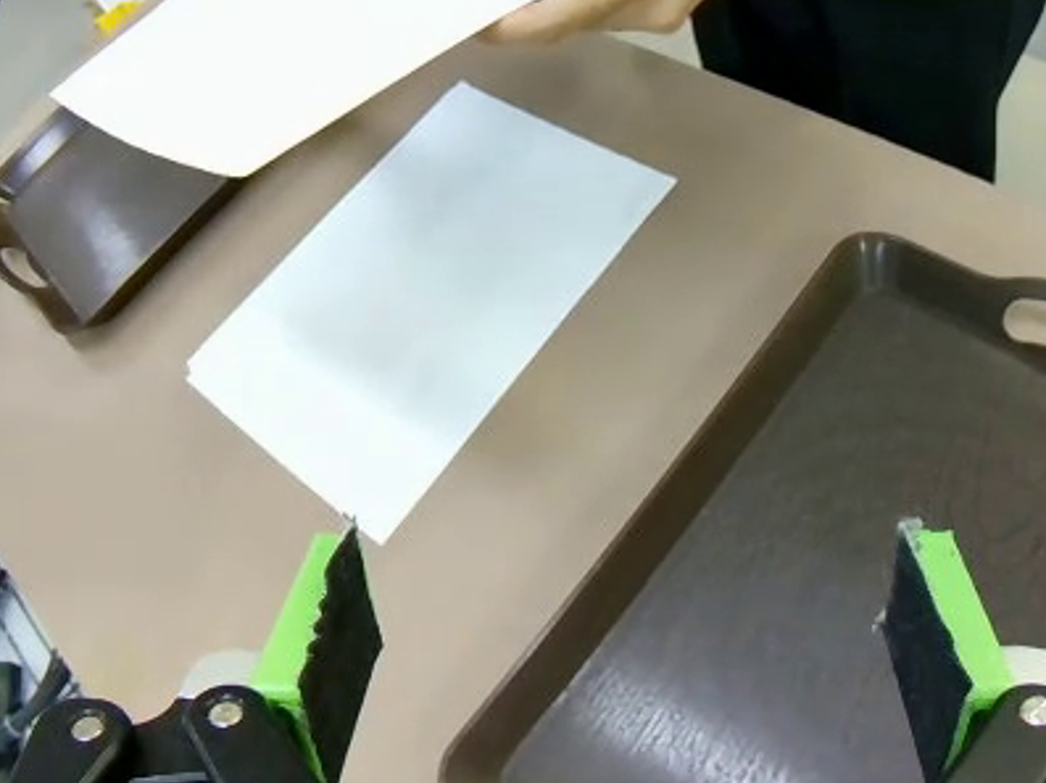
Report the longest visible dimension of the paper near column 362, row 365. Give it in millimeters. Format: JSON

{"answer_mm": 294}

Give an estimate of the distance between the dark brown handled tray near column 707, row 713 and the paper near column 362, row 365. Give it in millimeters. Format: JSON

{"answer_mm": 306}

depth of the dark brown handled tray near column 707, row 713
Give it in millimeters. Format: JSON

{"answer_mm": 422}

